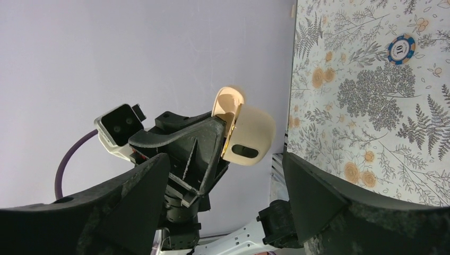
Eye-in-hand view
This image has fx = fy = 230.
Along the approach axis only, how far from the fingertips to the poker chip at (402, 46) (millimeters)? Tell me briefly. 214 mm ahead.
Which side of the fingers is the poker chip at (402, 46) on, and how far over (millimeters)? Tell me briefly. From here, 248 mm right.
